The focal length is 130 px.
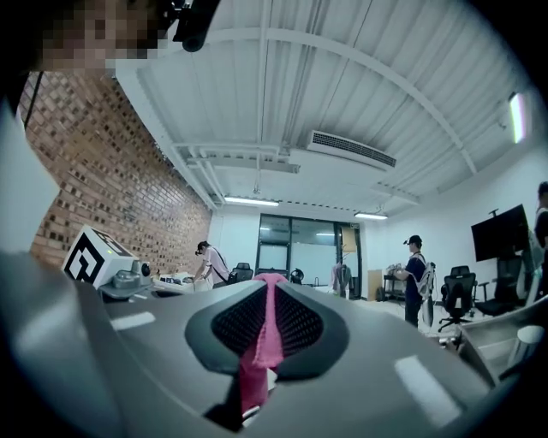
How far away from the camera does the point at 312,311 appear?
0.059m
